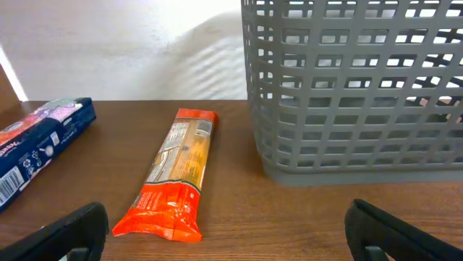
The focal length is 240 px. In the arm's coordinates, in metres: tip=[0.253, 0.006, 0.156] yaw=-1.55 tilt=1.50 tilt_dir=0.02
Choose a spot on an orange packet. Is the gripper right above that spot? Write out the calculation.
Orange packet: pixel (161, 213)
Going straight down, the gripper lands: below the picture
Offset right in the picture: about -0.078 m
Offset up in the picture: about 0.117 m
Picture right, in the arm's axes = (cos(yaw), sin(yaw)) = (cos(-1.55), sin(-1.55)) = (0.021, -1.000)
Picture up, in the arm's axes = (-sin(yaw), cos(yaw)) = (1.000, 0.021)
Move = offset right * picture right + offset up * picture up = -0.078 * (0.021, -1.000) + 0.117 * (1.000, 0.021) = (0.115, 0.080) m
New position = tip + move = (0.253, 0.006) + (0.115, 0.080) = (0.368, 0.086) m
Distance to move = sqrt(0.115^2 + 0.080^2) = 0.140 m
Lined up (within 0.02 m)? 0.140 >= 0.02, so no
